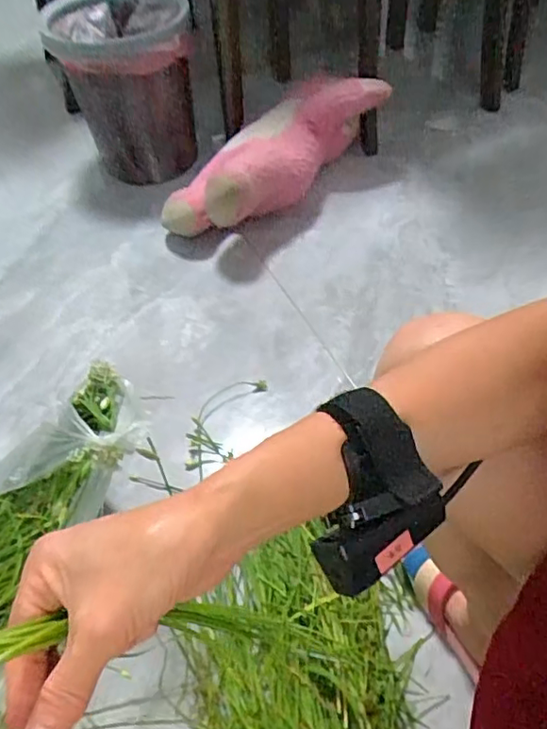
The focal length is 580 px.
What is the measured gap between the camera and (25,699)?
0.23 metres

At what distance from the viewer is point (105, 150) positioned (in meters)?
1.26

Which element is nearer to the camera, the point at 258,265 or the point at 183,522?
the point at 183,522

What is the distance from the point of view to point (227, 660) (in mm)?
598

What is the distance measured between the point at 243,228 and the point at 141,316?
248 mm

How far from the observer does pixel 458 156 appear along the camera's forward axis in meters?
1.20

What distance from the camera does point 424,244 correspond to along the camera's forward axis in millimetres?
1024

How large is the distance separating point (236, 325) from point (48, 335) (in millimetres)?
310

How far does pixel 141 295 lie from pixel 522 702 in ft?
2.74

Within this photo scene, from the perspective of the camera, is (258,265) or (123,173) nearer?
(258,265)

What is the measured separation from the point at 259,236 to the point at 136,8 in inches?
23.35

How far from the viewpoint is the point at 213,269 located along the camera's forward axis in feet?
3.31

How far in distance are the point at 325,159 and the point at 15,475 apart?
0.92m

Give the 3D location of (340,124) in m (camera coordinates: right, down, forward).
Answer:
(0.132, -0.465, 1.141)

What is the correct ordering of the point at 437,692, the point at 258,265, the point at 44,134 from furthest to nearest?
the point at 44,134, the point at 258,265, the point at 437,692

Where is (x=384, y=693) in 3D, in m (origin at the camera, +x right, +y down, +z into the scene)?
(0.111, 0.330, 0.558)

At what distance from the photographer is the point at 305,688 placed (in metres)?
0.54

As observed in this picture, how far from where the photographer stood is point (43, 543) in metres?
0.25

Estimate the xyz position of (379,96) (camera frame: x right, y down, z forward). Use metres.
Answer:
(0.194, -0.484, 1.065)

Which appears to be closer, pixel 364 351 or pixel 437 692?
pixel 437 692

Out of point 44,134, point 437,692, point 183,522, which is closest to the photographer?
point 183,522

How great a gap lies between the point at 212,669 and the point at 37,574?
425mm

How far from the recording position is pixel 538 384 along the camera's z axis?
28.0 cm
